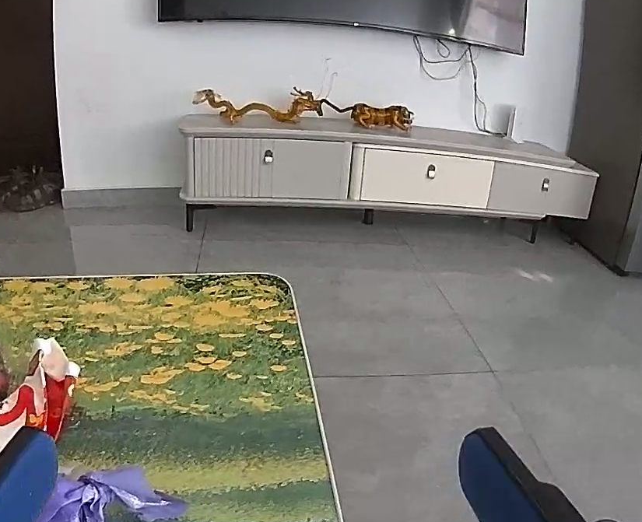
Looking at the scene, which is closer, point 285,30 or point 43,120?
point 285,30

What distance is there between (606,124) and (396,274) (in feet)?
4.265

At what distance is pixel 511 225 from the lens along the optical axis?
2226mm

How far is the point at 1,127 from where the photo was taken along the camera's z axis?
2.276 metres

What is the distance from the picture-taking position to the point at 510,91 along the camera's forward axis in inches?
80.45

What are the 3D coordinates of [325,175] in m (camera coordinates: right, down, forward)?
(0.021, -0.322, 1.788)

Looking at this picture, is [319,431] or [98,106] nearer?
[319,431]

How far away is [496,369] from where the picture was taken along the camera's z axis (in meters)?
1.190

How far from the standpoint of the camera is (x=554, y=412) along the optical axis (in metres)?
1.047

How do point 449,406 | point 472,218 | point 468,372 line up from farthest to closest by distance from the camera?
1. point 472,218
2. point 468,372
3. point 449,406

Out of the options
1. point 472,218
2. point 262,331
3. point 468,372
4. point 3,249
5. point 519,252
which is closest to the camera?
point 262,331

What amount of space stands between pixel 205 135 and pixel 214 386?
143.3cm

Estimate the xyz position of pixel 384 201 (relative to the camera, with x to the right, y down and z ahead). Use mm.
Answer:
(250, -236, 1871)

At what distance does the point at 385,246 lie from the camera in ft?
6.030

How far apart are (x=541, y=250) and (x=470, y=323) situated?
847 millimetres

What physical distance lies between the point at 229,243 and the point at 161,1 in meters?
1.014

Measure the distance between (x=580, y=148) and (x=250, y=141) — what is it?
1.598 meters

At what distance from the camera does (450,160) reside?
1.825m

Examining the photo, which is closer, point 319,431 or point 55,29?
point 319,431

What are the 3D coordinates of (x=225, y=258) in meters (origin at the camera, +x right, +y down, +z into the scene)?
(-0.329, -0.009, 1.630)

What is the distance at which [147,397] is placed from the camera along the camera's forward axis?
1.129ft

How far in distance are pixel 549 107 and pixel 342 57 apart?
1.058m

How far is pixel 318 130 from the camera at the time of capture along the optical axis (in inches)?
68.51
